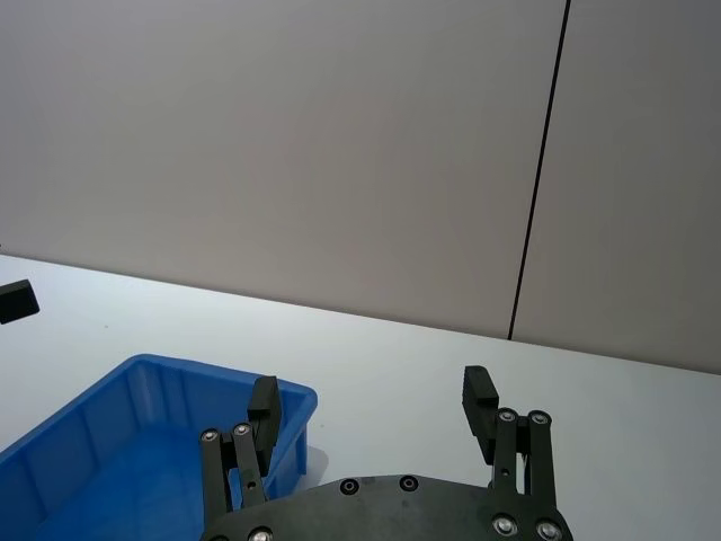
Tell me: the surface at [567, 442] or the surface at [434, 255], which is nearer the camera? The surface at [567, 442]
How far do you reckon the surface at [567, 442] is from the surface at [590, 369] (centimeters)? Approx. 12.8 cm
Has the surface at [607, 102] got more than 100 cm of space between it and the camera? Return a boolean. False
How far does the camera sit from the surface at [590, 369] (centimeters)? Approx. 50.1 cm
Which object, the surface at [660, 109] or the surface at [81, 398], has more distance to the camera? The surface at [660, 109]
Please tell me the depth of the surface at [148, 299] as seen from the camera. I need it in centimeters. Approx. 62.9 cm
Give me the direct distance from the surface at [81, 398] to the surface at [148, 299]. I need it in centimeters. Approx. 30.7 cm
